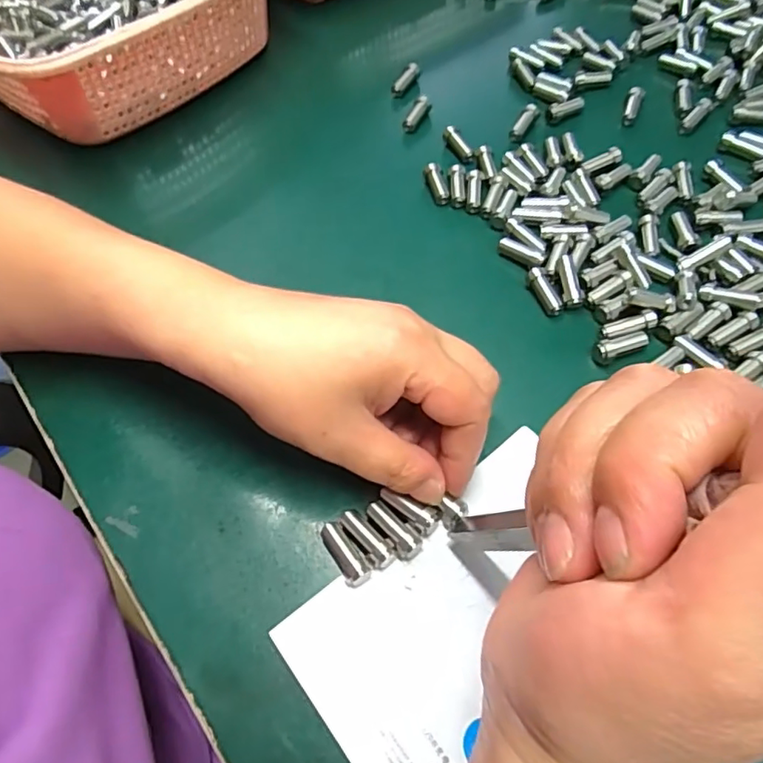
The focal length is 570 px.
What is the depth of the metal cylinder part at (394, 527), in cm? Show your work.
Endpoints: (369, 505), (417, 554)
True size ≈ 2.9 cm
Size in the image = √((417 - 369)² + (554 - 505)²) = 69 px
Distance from the camera = focal length · true size / size in the image = 570 · 2.9 / 69 = 24.0 cm
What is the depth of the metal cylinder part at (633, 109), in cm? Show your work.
Endpoints: (638, 86), (625, 126)
True size ≈ 2.7 cm
Size in the image = √((638 - 625)² + (126 - 86)²) = 42 px
Distance from the camera = focal length · true size / size in the image = 570 · 2.7 / 42 = 36.6 cm
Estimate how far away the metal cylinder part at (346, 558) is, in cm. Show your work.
Endpoints: (328, 522), (362, 583)
True size ≈ 2.9 cm
Size in the image = √((362 - 328)² + (583 - 522)²) = 70 px
Distance from the camera = focal length · true size / size in the image = 570 · 2.9 / 70 = 23.6 cm
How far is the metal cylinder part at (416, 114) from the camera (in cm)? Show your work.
Endpoints: (427, 96), (406, 133)
True size ≈ 2.8 cm
Size in the image = √((427 - 406)² + (133 - 96)²) = 43 px
Distance from the camera = focal length · true size / size in the image = 570 · 2.8 / 43 = 37.1 cm
